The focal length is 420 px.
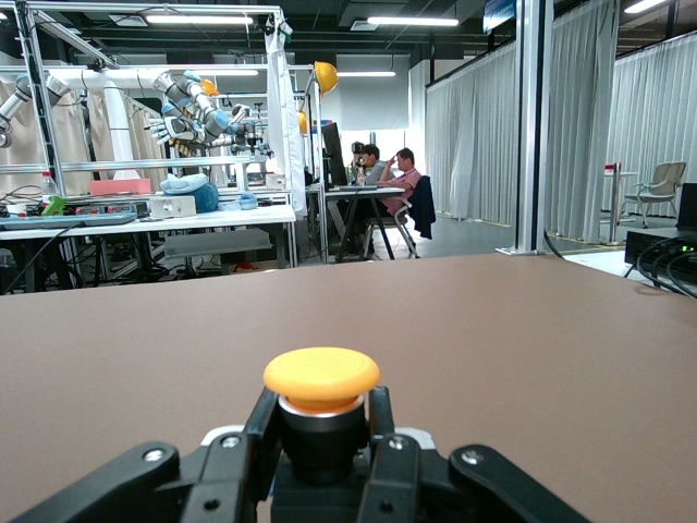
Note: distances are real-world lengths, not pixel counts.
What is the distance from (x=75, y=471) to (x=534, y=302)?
17.15 inches

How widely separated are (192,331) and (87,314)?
167 millimetres

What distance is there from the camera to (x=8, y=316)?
1.638 feet

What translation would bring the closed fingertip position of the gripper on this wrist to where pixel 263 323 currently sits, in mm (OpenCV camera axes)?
(-83, -2, 281)

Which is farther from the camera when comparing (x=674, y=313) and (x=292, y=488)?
(x=674, y=313)

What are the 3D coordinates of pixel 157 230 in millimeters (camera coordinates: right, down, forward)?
(-779, -143, 1684)

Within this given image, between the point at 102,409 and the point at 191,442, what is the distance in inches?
3.48

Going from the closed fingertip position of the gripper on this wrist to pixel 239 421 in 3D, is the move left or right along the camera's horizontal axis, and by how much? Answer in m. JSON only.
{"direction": "left", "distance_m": 0.063}

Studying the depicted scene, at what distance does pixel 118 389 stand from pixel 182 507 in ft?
0.837

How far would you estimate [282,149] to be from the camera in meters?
2.387

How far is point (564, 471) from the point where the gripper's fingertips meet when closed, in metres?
0.137

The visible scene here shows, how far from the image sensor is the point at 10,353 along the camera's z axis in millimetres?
393

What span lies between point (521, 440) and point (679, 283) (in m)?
0.389

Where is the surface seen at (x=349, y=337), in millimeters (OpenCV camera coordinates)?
(-3, 67, 397)

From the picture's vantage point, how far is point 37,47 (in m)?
2.103

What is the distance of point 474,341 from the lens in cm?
37.7

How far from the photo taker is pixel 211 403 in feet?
0.961

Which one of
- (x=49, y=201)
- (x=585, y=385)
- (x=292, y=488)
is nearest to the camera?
(x=292, y=488)

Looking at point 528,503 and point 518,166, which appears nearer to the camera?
point 528,503

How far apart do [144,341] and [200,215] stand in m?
1.711

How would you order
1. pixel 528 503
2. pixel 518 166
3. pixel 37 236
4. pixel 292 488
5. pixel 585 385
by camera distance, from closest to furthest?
pixel 528 503
pixel 292 488
pixel 585 385
pixel 518 166
pixel 37 236

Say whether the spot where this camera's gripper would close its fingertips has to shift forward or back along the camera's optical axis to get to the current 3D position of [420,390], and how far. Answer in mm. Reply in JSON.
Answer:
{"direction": "forward", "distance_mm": 135}

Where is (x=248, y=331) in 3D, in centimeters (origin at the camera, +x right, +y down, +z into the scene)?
(-10.3, 6.6, 42.3)

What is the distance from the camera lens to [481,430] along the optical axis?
0.252 m

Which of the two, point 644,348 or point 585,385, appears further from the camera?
point 644,348

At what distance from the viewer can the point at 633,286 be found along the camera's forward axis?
1.675 feet

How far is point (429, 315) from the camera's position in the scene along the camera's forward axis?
44.6 centimetres
